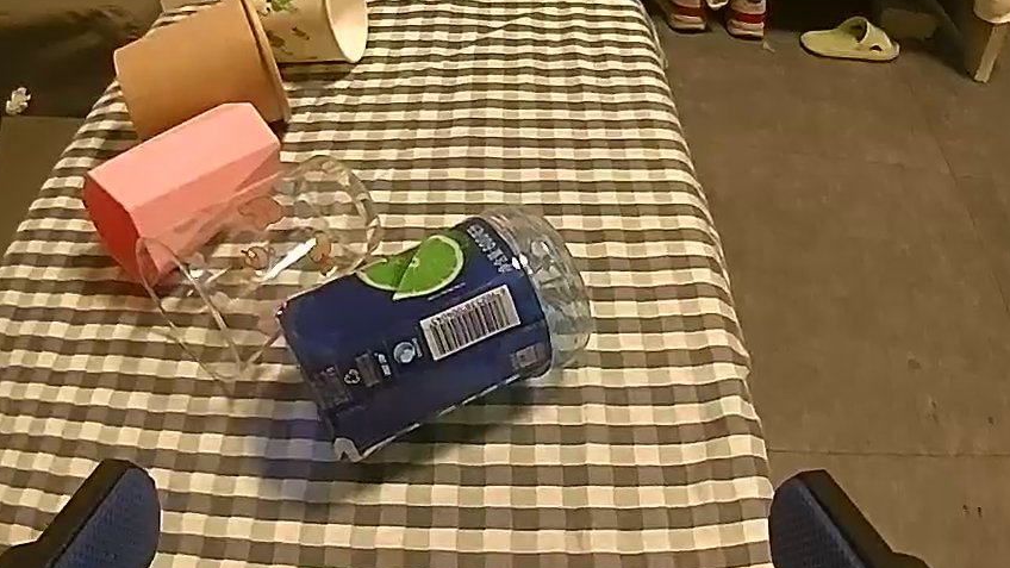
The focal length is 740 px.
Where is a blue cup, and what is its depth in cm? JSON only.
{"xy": [432, 334], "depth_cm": 25.8}
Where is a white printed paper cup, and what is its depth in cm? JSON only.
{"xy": [316, 8], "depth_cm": 43.9}
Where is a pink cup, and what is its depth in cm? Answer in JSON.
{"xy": [176, 185], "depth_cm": 33.0}
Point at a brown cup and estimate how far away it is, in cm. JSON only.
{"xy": [197, 72], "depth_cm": 38.0}
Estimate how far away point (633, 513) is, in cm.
26.7
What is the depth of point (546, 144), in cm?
42.0
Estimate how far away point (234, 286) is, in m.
0.354
